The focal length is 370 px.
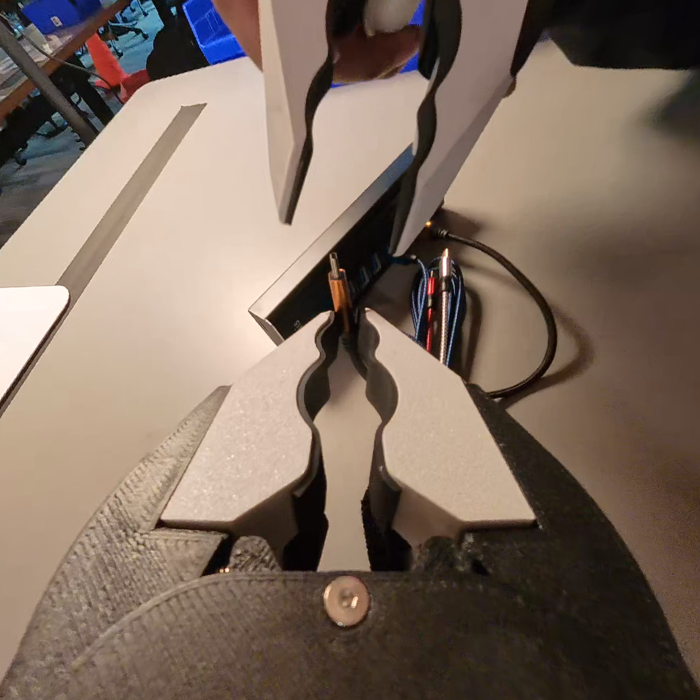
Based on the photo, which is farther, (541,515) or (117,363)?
(117,363)

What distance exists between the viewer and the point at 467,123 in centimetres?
11.9

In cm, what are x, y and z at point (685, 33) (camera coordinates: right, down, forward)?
(18.6, -17.5, 20.7)

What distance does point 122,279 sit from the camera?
34.9 centimetres

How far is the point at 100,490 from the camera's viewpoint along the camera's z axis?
233mm

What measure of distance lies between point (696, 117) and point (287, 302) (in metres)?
0.323

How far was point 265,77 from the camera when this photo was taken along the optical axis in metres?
0.118

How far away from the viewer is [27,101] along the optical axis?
1522mm

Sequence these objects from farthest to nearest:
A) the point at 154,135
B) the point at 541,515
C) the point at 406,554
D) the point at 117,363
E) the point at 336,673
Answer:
the point at 154,135 → the point at 117,363 → the point at 406,554 → the point at 541,515 → the point at 336,673

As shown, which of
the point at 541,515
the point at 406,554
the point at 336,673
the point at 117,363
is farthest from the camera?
the point at 117,363

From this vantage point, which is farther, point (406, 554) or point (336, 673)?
point (406, 554)

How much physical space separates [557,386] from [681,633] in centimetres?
10.5

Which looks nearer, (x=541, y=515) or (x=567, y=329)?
(x=541, y=515)

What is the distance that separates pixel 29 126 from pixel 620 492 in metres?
2.200

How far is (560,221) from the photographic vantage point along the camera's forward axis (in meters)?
0.251

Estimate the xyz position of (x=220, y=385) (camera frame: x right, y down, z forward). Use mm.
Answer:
(-89, 25, 252)

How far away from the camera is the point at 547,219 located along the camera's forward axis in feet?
0.838

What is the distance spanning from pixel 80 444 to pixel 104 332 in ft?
0.334

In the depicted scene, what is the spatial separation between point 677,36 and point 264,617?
0.328 meters

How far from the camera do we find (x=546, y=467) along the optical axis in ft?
0.243

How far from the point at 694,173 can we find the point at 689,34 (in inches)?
3.10

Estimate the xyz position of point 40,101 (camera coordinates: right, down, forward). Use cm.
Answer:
(-134.1, -107.3, 158.4)

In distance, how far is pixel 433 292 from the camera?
0.233 metres
